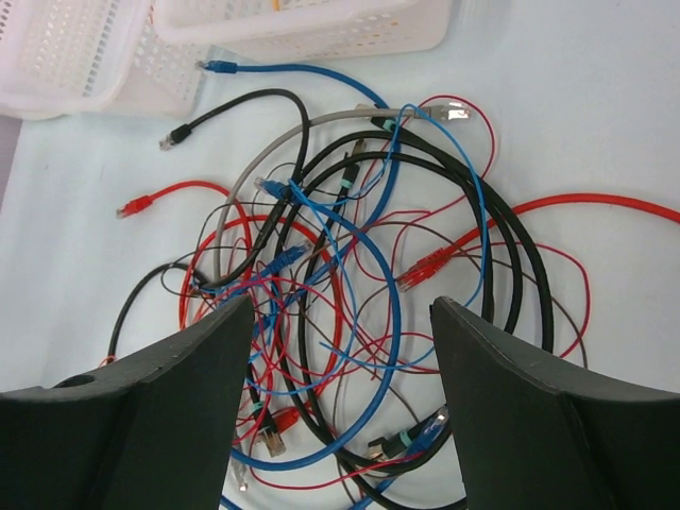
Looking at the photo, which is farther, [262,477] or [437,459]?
[262,477]

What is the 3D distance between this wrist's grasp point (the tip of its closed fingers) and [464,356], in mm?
52

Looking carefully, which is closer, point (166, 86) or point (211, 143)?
point (166, 86)

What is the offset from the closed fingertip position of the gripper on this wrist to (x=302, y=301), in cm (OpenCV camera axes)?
(-3.4, 1.9, 19.7)

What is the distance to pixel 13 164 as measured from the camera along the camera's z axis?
64.2 cm

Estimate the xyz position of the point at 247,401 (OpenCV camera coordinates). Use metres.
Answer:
(-0.085, 0.125, 0.362)

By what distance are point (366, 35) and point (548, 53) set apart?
0.134m

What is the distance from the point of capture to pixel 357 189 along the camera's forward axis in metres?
0.346

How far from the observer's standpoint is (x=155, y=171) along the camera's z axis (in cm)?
47.8

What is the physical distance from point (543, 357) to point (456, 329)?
0.032 metres

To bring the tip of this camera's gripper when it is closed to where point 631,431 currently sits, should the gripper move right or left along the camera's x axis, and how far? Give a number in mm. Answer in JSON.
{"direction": "right", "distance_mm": 35}

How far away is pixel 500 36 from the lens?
1.034ft

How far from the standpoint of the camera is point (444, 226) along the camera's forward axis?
31.0 centimetres

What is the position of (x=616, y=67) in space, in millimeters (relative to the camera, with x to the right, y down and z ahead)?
(182, -127, 274)

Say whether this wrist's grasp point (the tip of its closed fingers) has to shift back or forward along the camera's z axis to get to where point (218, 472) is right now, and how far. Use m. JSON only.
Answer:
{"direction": "back", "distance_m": 0.041}

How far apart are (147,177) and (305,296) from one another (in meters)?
0.271

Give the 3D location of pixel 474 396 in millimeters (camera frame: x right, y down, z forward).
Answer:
(32, 34, 102)

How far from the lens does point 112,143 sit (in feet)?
1.732

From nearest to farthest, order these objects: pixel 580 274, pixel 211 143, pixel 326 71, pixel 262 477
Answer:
pixel 580 274 < pixel 262 477 < pixel 326 71 < pixel 211 143

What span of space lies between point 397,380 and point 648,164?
0.218 m

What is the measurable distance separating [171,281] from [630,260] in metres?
0.403

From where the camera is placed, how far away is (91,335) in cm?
48.4

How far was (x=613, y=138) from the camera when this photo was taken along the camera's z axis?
0.880 ft

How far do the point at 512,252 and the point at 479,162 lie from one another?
76mm

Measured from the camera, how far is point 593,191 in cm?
26.9

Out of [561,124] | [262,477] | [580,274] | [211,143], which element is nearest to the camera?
[580,274]

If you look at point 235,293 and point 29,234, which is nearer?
point 235,293
